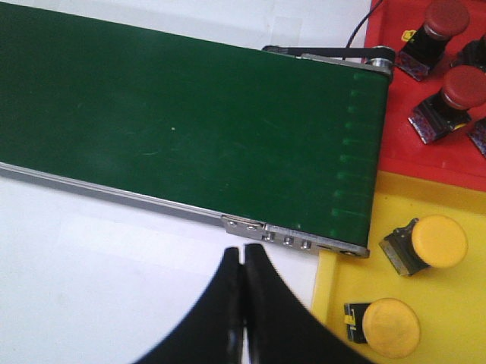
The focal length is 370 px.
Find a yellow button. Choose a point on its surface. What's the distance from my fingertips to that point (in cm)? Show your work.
Where the fingertips would meet: pixel (250, 275), depth ~ 11.7 cm
Yellow button: pixel (390, 322), depth ~ 25.4 cm
Ahead = object depth - fingertip depth = 25.4 - 11.7 = 13.7 cm
Right of the fingertips ~ 9.8 cm
Down from the fingertips ~ 6.9 cm
Total distance = sqrt(ahead**2 + right**2 + down**2) = sqrt(13.7**2 + 9.8**2 + 6.9**2) = 18.2 cm
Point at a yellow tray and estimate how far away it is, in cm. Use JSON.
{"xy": [446, 299], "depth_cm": 32.6}
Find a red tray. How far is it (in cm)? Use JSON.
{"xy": [451, 161], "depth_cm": 36.2}
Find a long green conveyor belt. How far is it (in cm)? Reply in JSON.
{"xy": [260, 140], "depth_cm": 30.4}
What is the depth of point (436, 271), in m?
0.334
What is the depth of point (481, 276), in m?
0.330
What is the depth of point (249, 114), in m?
0.312
